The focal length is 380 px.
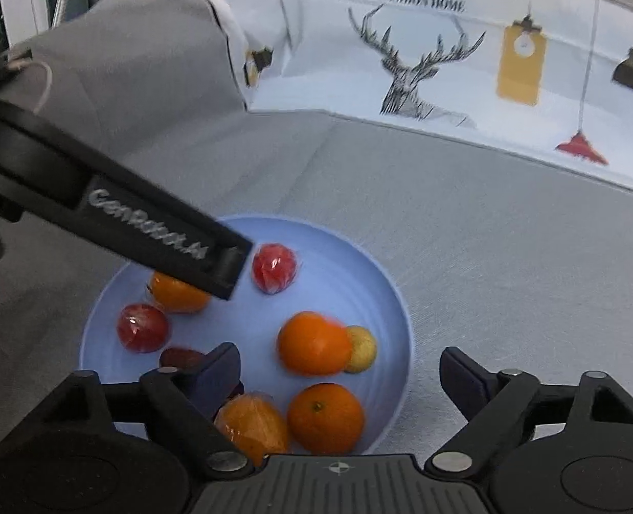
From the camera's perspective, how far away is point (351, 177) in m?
0.359

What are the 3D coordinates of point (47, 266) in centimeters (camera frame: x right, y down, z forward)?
(-20.3, 0.6, 23.7)

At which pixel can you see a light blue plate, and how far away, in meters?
[396,297], 0.225 meters

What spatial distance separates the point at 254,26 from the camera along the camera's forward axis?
0.437 m

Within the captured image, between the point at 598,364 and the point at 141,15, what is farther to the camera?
the point at 141,15

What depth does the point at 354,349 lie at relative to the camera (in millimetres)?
207

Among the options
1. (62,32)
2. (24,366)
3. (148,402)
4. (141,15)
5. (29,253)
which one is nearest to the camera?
(148,402)

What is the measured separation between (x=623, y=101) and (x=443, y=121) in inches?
11.11

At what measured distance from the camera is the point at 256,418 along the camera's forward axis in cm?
16.5

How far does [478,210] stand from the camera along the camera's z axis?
1.061ft

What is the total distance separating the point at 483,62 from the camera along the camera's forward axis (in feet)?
1.446

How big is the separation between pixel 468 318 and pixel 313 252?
0.382ft

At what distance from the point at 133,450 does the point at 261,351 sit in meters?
0.168

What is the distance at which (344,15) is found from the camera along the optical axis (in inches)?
18.10

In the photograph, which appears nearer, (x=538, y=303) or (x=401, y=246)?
(x=538, y=303)

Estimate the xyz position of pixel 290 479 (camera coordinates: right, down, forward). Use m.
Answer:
(-0.005, 0.035, 0.053)

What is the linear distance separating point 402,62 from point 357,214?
295 millimetres

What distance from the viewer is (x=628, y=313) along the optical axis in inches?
9.20
